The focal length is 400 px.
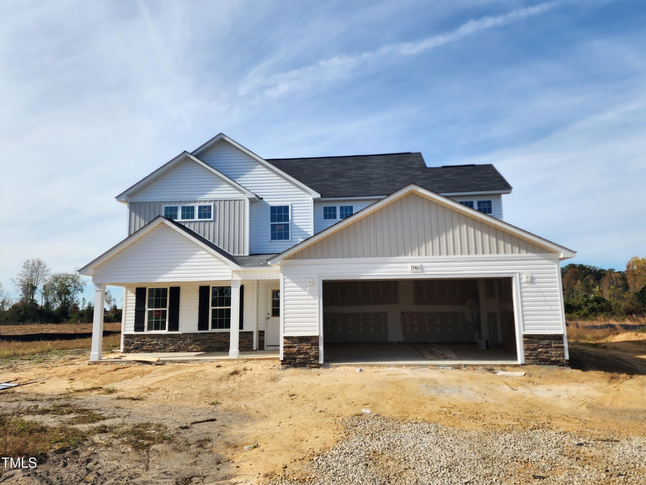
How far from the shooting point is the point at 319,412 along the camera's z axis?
805 cm

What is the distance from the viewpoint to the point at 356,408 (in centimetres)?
829

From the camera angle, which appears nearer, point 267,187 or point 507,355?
point 507,355

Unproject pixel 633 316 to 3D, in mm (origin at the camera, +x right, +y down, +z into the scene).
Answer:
(19927, 4724, 25828)

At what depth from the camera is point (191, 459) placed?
5684 mm

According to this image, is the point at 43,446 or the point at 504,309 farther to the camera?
the point at 504,309

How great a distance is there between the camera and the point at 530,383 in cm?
1016

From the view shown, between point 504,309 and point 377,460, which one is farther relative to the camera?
point 504,309

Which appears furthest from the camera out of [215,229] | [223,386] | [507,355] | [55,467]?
[215,229]

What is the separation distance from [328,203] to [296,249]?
698cm

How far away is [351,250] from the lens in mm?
12234

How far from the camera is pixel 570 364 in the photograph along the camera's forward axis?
39.5 ft

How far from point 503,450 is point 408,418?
2.03 meters

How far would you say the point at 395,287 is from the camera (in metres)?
18.2

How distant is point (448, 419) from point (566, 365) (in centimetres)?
618

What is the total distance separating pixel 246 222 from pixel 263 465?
12019 millimetres

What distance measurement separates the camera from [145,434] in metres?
6.62

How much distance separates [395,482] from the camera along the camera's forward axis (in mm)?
4848

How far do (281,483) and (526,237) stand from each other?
1000cm

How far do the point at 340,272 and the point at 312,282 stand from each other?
34.6 inches

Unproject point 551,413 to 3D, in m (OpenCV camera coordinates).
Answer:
(4.44, 3.31, 7.82)

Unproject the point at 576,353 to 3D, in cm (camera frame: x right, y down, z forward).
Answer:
(908, 399, 1441)

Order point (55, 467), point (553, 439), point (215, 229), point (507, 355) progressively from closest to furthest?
point (55, 467)
point (553, 439)
point (507, 355)
point (215, 229)
